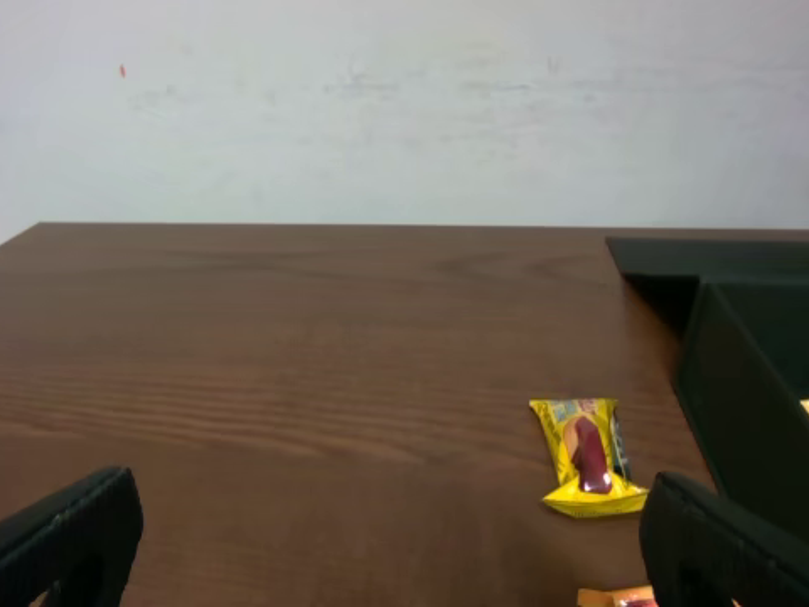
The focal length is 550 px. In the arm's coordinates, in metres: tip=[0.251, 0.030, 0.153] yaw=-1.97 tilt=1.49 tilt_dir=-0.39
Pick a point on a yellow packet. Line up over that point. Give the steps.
Yellow packet: at (597, 491)
Going straight down, the gripper lands: below the image
Error right in the image ≈ 0.099 m
Error up in the image ≈ 0.121 m
Image right, in the arm's axes = (cos(yaw), sin(yaw)) = (cos(-1.97), sin(-1.97)) = (-0.389, -0.921)
Image up, in the arm's axes = (-sin(yaw), cos(yaw)) = (0.921, -0.389)
Move = error right · image right + error up · image up = 0.099 · (-0.389, -0.921) + 0.121 · (0.921, -0.389) = (0.073, -0.138) m
New position = tip + move = (0.251, 0.030) + (0.073, -0.138) = (0.324, -0.108) m
Distance to move = √(0.073² + (-0.138)²) = 0.156 m
Lined up already (within 0.02 m)? 0.156 ≥ 0.02, so no
